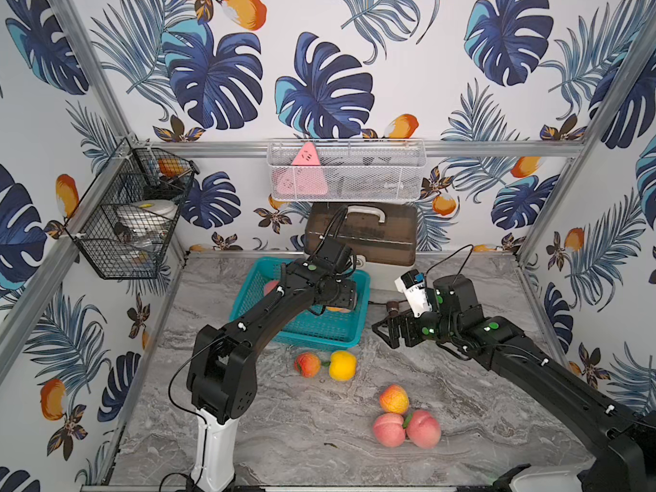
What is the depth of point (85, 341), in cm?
79.9
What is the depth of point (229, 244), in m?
1.265
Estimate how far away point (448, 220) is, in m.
1.178
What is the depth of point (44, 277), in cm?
64.9
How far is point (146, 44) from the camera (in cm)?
77.7
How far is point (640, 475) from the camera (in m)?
0.411
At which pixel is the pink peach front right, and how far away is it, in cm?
(423, 430), 80.0 cm
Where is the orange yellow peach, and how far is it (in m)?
(394, 399), 0.855 m
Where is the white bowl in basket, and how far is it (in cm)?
(150, 219), 81.6 cm
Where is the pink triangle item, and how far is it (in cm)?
(305, 177), 90.5 cm
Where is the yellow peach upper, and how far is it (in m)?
(343, 365), 0.914 m
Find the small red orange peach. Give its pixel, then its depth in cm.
(307, 364), 91.1 cm
